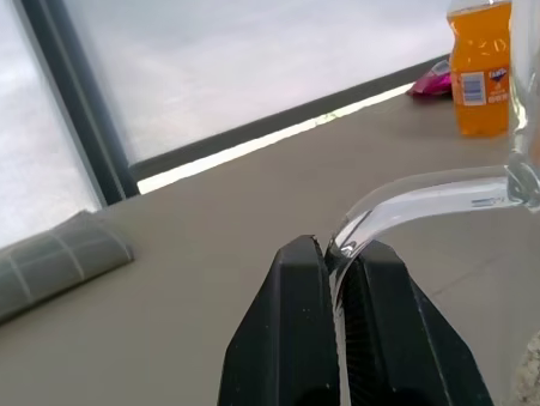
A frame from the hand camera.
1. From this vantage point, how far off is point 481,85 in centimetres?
That's 41.0 centimetres.
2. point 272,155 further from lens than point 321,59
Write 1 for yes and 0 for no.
0
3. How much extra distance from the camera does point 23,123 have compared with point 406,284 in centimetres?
56.9 centimetres behind.
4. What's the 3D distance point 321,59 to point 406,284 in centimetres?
Close to 75.7 centimetres.
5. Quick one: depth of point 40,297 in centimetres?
Somewhere near 34.1 centimetres.
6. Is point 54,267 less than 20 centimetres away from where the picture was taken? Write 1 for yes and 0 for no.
0
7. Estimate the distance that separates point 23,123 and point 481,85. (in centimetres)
The distance is about 57.0 centimetres.
